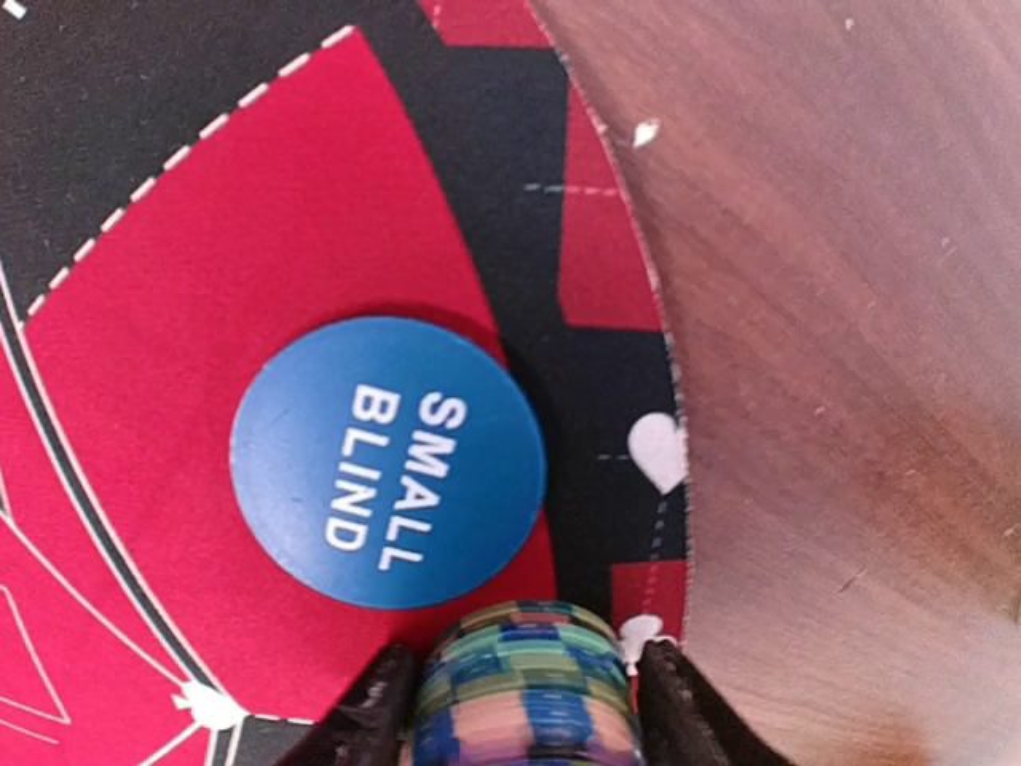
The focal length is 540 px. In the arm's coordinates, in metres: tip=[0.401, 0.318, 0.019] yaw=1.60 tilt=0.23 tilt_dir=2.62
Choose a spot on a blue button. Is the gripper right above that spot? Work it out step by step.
Blue button: pixel (388, 458)
Going straight down, the gripper lands at: (523, 657)
Offset right in the image ≈ -0.021 m
Offset up in the image ≈ 0.046 m
Image right, in the arm's axes = (cos(yaw), sin(yaw)) = (cos(1.60), sin(1.60)) = (-0.029, 1.000)
Image up, in the arm's axes = (-sin(yaw), cos(yaw)) = (-1.000, -0.029)
Move = offset right × image right + offset up × image up = -0.021 × (-0.029, 1.000) + 0.046 × (-1.000, -0.029) = (-0.045, -0.022) m
Target = tip + move = (0.401, 0.318) + (-0.045, -0.022) = (0.356, 0.296) m
Length of the move = √((-0.045)² + (-0.022)²) = 0.050 m
Lined up (within 0.02 m)? 0.050 ≥ 0.02, so no
